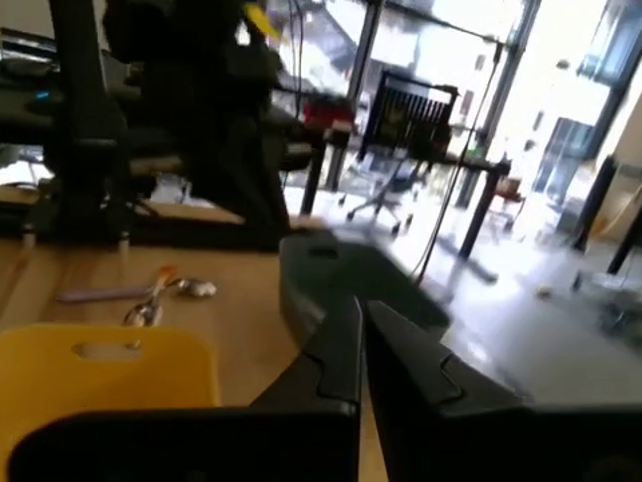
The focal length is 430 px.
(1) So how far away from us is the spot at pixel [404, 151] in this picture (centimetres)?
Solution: 240.0 centimetres or so.
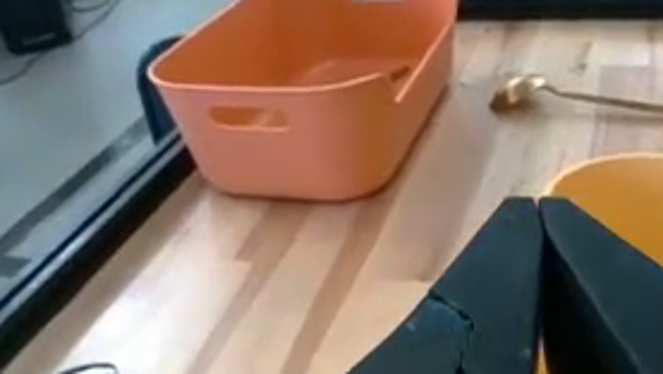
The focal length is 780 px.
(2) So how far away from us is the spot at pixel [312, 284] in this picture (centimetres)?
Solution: 39.4 centimetres or so.
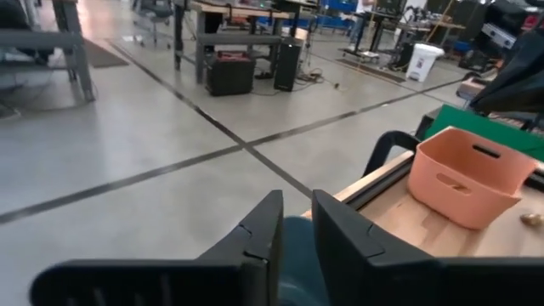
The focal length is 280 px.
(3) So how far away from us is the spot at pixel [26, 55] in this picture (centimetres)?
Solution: 224.2 centimetres or so.
